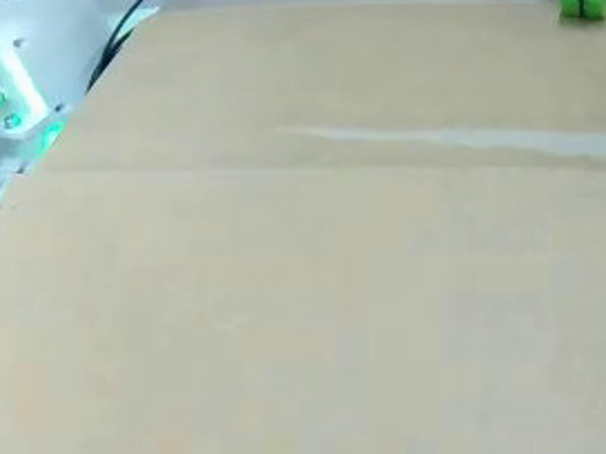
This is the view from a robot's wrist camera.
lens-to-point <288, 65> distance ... 28.5 centimetres
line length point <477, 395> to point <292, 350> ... 4.4 centimetres
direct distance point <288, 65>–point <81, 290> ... 11.7 centimetres
